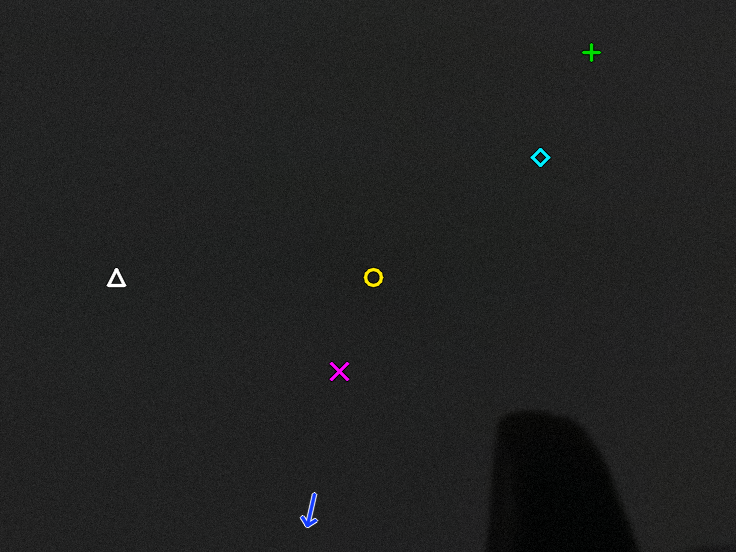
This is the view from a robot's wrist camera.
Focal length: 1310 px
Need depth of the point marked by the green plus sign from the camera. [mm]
544 mm.
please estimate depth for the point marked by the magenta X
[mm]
485 mm.
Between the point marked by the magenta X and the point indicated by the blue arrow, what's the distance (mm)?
57 mm.
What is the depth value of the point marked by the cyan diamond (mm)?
524 mm.
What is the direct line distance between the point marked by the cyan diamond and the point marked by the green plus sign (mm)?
55 mm.
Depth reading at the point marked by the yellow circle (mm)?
500 mm.
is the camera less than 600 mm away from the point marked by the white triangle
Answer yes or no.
Yes.
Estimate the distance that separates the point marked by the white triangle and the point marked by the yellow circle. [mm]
98 mm.
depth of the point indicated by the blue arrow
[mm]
463 mm.
